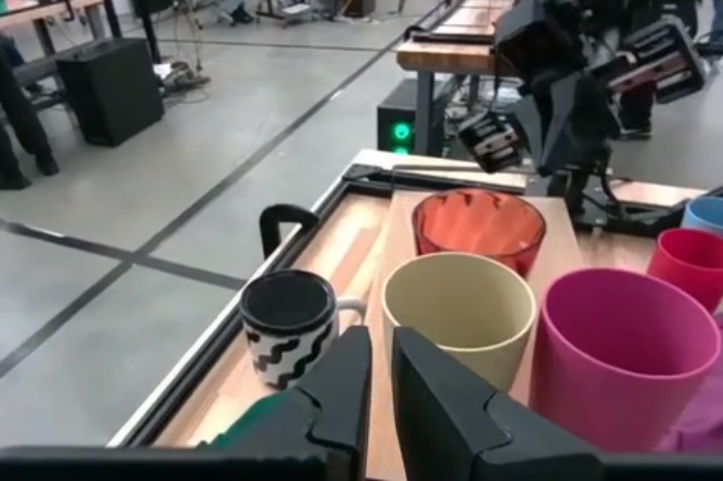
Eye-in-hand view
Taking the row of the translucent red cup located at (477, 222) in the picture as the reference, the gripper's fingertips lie below it.
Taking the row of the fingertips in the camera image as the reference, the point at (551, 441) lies below it.
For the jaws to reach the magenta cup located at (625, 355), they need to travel 14.5 centimetres to the right, 8.4 centimetres down and 14.2 centimetres forward.
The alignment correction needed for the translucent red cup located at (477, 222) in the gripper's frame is 8.6 centimetres to the right and 3.7 centimetres down.
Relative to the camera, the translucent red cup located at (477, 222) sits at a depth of 35.5 centimetres.
